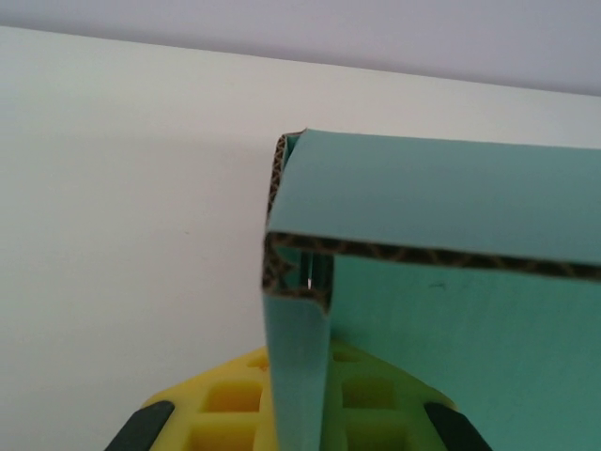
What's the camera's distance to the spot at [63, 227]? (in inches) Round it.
~10 inches

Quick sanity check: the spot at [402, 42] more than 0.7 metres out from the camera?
no

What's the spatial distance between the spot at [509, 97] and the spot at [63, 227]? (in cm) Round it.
~50 centimetres

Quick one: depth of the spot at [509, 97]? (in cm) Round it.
~45 centimetres

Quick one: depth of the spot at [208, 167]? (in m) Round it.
~0.29 metres

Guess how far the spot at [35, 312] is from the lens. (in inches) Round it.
~8 inches

